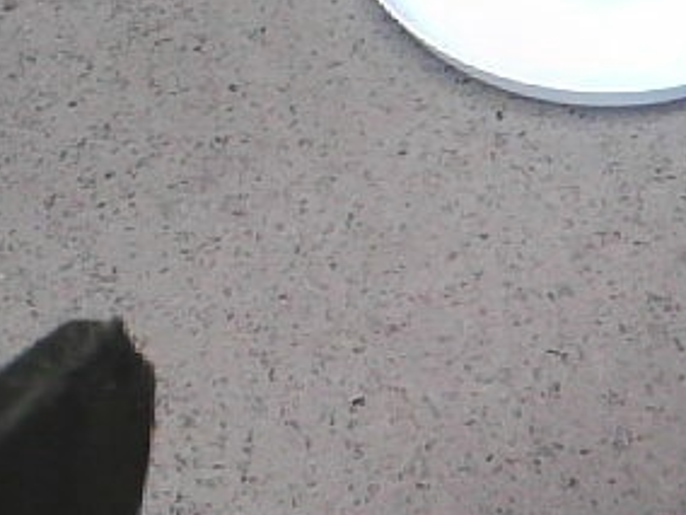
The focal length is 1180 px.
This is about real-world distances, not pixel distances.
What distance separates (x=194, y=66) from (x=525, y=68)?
0.112 meters

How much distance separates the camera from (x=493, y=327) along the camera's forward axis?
333 mm

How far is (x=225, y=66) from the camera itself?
1.300 feet

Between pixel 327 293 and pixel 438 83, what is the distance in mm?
81

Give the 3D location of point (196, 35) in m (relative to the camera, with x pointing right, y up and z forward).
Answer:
(-0.050, 0.076, 0.406)

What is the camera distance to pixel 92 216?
37.5 cm

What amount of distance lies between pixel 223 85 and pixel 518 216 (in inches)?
4.36

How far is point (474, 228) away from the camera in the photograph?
13.76 inches

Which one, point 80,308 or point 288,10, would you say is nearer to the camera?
point 80,308

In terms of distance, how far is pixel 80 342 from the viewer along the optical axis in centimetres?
10.7

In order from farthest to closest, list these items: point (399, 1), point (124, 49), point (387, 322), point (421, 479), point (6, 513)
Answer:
point (124, 49)
point (399, 1)
point (387, 322)
point (421, 479)
point (6, 513)

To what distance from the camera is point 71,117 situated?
1.300 ft

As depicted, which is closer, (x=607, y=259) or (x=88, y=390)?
(x=88, y=390)

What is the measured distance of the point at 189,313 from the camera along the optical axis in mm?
352

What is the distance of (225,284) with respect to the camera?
35.5 centimetres

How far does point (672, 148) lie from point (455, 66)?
2.83 inches

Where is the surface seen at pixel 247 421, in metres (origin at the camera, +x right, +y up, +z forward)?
(-0.026, -0.044, 0.333)

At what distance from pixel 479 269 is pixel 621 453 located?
0.066 meters

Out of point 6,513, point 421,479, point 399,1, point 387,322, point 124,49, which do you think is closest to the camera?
point 6,513

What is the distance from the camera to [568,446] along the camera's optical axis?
313 mm

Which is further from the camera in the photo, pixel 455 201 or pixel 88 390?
pixel 455 201

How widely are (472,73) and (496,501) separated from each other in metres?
0.129

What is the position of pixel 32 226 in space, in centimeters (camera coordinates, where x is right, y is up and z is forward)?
(-9.5, 1.0, 37.7)
